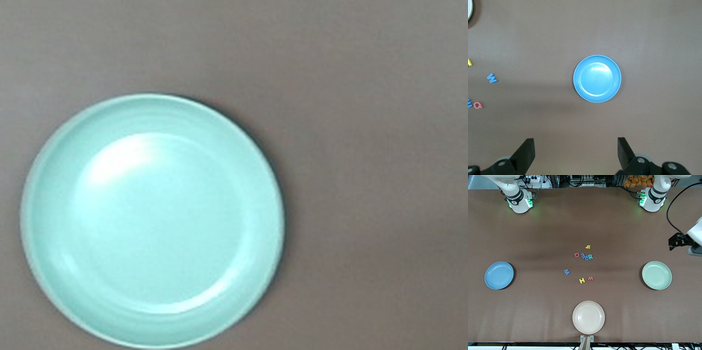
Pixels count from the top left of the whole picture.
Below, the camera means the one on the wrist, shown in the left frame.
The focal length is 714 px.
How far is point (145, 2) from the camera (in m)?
0.552
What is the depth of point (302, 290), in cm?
57.9
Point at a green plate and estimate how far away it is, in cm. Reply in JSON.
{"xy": [151, 218], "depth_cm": 56.7}
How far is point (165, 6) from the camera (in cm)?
55.2
